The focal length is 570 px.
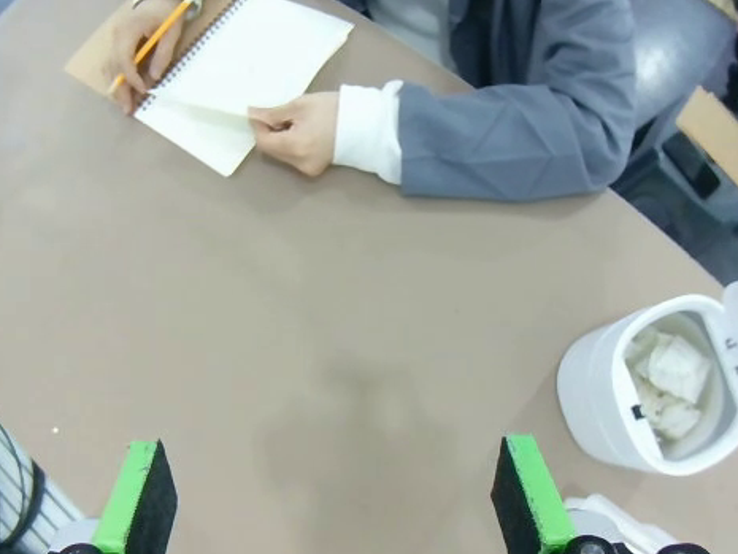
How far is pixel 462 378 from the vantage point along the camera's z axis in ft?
1.720

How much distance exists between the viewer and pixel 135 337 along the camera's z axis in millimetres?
534

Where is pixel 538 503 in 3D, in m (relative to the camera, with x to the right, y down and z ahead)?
(0.033, 0.043, 0.102)

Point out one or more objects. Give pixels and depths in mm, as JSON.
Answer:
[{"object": "orange pencil", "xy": [159, 32], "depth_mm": 553}]

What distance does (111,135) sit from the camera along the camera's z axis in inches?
23.02

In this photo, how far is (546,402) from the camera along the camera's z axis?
20.42 inches

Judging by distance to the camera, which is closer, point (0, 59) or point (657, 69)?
point (0, 59)

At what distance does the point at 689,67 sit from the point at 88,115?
1.805m

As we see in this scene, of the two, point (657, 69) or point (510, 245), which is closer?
point (510, 245)

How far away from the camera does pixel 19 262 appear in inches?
21.75

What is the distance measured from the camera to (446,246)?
553mm

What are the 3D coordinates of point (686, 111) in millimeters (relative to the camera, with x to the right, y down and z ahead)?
(696, -376, 1108)

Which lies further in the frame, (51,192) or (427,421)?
(51,192)

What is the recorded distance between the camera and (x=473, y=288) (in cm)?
54.4

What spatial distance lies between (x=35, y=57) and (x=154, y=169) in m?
0.264

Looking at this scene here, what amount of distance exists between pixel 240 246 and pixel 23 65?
1.329 feet

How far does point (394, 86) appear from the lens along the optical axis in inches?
20.64

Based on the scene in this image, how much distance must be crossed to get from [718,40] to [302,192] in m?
1.856
